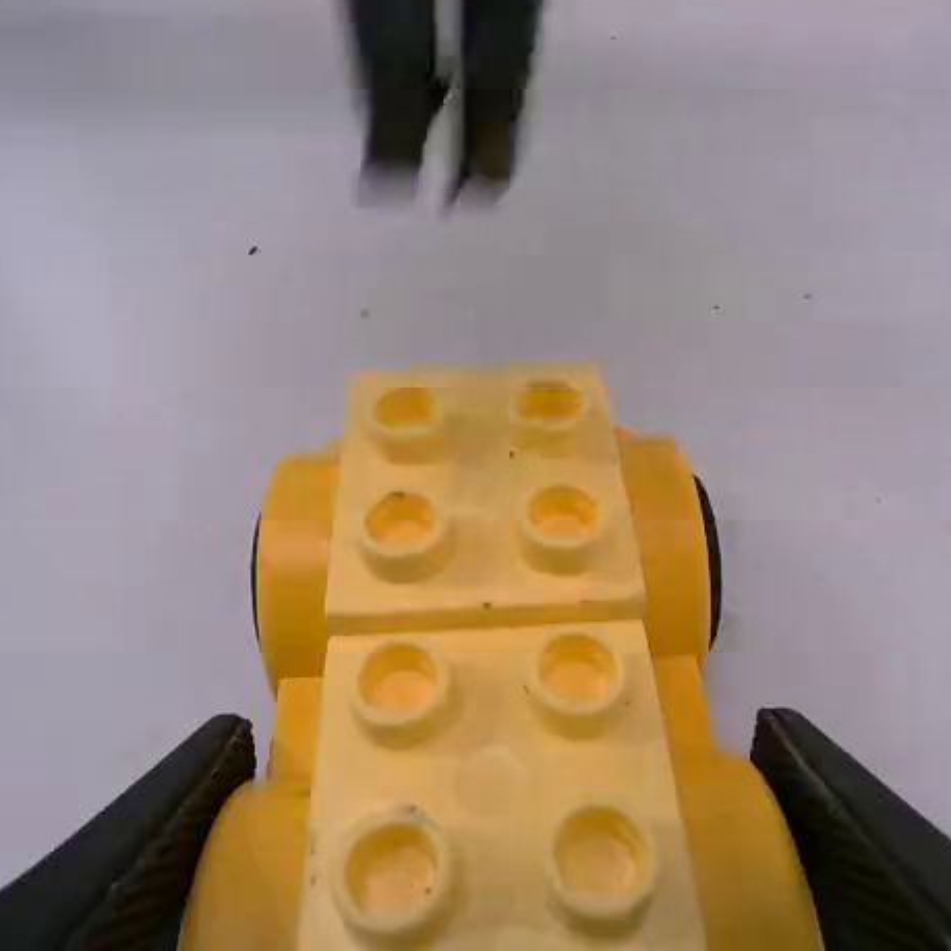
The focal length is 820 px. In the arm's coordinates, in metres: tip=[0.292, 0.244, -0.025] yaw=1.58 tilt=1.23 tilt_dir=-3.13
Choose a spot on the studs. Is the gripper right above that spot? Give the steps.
Studs: pixel (562, 523)
Spot straight below the gripper: (518, 761)
Error right in the image ~ 0.004 m
Error up in the image ~ 0.014 m
Image right, in the arm's axes = (cos(yaw), sin(yaw)) = (cos(1.58), sin(1.58)) = (-0.009, 1.000)
Image up, in the arm's axes = (-sin(yaw), cos(yaw)) = (-1.000, -0.009)
Move = error right * image right + error up * image up = 0.004 * (-0.009, 1.000) + 0.014 * (-1.000, -0.009) = (-0.014, 0.004) m
Goal = tip + move = (0.292, 0.244) + (-0.014, 0.004) = (0.278, 0.248) m
Length of the move = sqrt((-0.014)**2 + 0.004**2) = 0.015 m
Lined up (within 0.02 m)? 0.015 < 0.02, so yes
